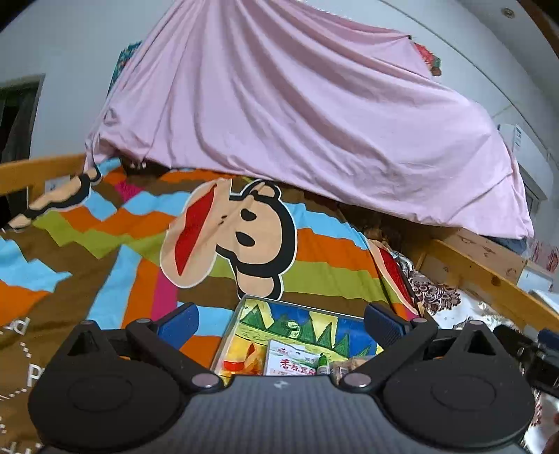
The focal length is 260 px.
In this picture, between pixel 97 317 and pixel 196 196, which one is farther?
pixel 196 196

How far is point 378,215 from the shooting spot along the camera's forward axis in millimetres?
795

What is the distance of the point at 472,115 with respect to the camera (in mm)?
614

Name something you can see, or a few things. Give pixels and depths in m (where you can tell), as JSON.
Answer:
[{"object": "cartoon monkey", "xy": [241, 238], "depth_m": 0.551}, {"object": "shallow tin box", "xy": [297, 322], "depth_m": 0.445}, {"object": "yellow-orange packet", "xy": [239, 356]}, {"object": "small green tube", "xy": [321, 363], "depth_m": 0.343}, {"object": "brownish packet", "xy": [344, 365], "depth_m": 0.338}]

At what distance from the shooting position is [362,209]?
77.2 cm

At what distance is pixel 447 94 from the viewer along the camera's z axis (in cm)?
61.8

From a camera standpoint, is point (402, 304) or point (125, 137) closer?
point (402, 304)

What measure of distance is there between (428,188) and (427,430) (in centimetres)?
79.1

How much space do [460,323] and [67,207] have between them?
2.903ft

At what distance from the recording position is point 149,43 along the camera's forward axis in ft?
1.96

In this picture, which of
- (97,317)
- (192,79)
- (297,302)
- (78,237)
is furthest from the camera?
(192,79)

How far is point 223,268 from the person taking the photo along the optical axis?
1.540 feet

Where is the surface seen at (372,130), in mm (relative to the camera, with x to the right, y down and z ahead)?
(261, -325, 668)

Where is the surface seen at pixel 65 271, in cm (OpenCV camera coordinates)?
(-30.5, 4.1, 26.8)

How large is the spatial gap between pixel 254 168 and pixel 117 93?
53.5cm

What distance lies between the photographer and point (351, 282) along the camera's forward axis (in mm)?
554

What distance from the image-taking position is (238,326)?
41.8cm

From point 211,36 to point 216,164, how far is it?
0.52 meters
